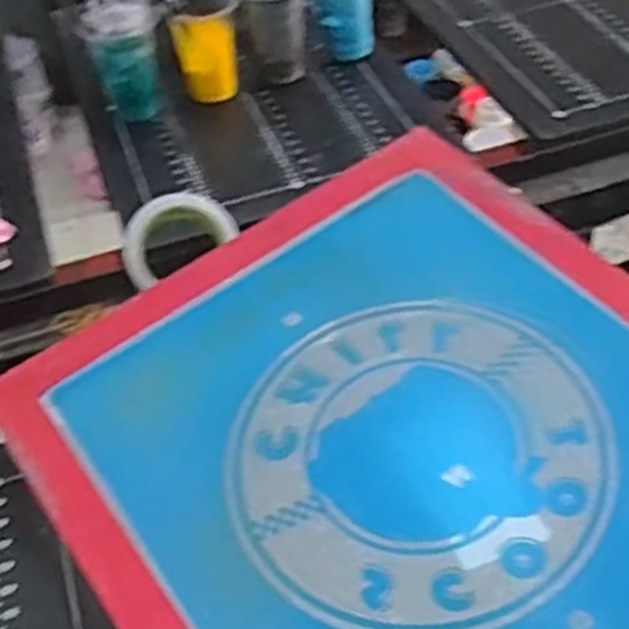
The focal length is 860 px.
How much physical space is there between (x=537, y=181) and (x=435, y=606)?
1.772ft

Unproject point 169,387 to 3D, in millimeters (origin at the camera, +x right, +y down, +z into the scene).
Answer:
(-116, 58, 688)

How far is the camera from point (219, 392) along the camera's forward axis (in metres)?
0.673

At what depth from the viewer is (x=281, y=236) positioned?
2.539 ft

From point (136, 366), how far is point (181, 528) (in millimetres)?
160

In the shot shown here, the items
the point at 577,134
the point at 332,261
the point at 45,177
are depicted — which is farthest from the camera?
the point at 45,177

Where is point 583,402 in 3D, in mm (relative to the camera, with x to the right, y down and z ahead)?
(197, 64, 625)

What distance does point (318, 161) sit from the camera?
3.303 ft

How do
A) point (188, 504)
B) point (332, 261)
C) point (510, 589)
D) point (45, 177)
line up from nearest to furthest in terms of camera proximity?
point (510, 589) < point (188, 504) < point (332, 261) < point (45, 177)

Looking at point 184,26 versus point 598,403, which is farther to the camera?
point 184,26

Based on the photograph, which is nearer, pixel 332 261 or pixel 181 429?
pixel 181 429

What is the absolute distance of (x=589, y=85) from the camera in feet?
3.555

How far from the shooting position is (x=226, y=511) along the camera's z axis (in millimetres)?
609

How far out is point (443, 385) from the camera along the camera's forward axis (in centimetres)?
65.5

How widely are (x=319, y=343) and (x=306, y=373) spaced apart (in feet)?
0.101

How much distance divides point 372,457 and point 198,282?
0.234m

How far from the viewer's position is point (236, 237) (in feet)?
2.597

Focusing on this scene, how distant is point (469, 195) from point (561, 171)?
0.650ft

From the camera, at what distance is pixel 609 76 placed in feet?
3.615

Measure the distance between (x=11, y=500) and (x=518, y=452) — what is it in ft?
1.323

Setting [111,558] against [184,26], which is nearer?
[111,558]

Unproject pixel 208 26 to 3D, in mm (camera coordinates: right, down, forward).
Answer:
(-127, -348, 1062)

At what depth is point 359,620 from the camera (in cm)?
54.7
